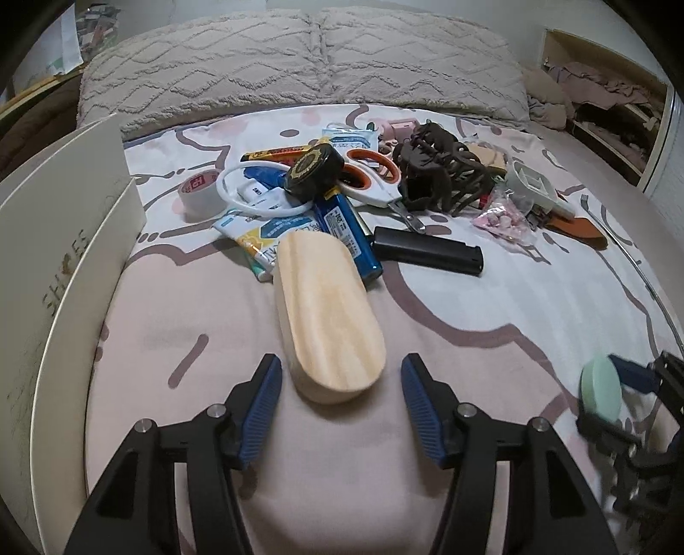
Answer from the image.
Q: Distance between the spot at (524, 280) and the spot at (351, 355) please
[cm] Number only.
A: 14.7
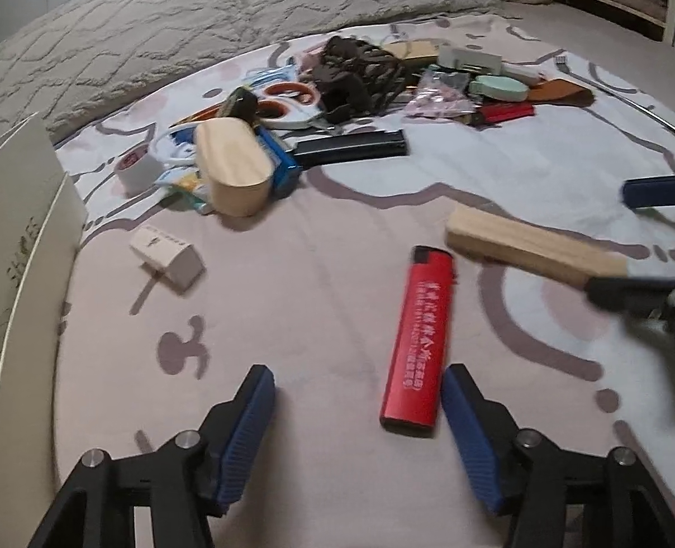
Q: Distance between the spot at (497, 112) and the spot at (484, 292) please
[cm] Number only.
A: 18.4
